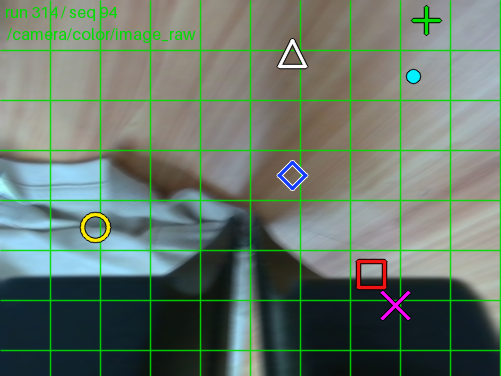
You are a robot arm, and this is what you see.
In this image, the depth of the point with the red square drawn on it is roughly 14.6 centimetres.
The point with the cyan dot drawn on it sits 9.6 centimetres from the camera.
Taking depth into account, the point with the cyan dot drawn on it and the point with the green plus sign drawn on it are 1.6 centimetres apart.
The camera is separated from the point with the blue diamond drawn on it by 12.9 centimetres.
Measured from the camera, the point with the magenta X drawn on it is 3.2 centimetres away.
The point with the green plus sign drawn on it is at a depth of 8.7 centimetres.
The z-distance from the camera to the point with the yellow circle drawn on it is 18.4 centimetres.
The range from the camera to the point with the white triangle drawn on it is 10.3 centimetres.
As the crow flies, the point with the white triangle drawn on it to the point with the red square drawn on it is 10.8 centimetres.
